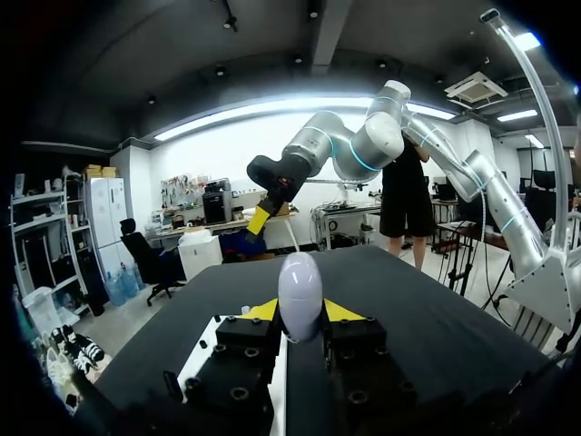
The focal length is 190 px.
[INFO] the spot at (439,92) camera range: 2.37 metres
[INFO] the spot at (231,85) or the spot at (446,169) nearer camera: the spot at (446,169)
[INFO] depth at the spot at (299,119): 2.92 metres
[INFO] the spot at (274,296) depth value: 0.43 metres
[INFO] the spot at (244,75) observed depth: 2.30 metres
[INFO] distance the spot at (244,75) to the spot at (274,296): 3.40 metres
[INFO] viewer distance to the spot at (276,240): 3.10 metres
